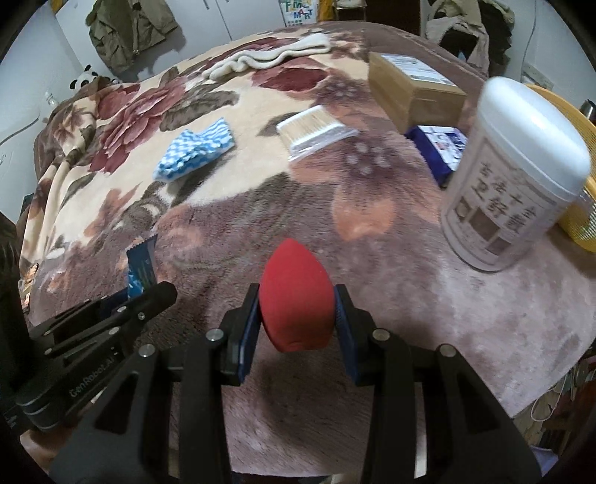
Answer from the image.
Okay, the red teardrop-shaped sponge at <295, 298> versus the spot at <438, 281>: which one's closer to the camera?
The red teardrop-shaped sponge at <295, 298>
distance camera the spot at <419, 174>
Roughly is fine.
22cm
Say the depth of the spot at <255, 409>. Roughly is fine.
14cm
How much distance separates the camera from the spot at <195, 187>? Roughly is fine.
28cm
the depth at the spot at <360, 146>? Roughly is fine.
25cm
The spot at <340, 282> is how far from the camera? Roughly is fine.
17cm
